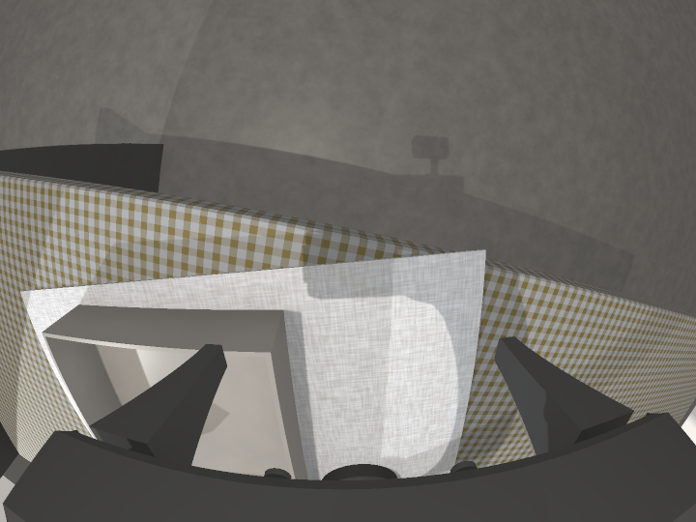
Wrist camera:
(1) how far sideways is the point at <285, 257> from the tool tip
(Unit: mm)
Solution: With respect to the gripper tips, the lateral displacement of the point at <285, 257> is 49 mm to the left.
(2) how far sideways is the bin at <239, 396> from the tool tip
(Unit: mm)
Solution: With respect to the gripper tips, the lateral displacement of the bin at <239, 396> is 102 mm to the left.
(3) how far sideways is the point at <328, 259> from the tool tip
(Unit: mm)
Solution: With respect to the gripper tips, the lateral displacement of the point at <328, 259> is 19 mm to the left.
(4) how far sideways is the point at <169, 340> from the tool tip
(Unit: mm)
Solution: With respect to the gripper tips, the lateral displacement of the point at <169, 340> is 123 mm to the left.
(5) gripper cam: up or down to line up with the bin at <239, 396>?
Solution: To line up on the bin at <239, 396>, the camera view shows the gripper should go down.
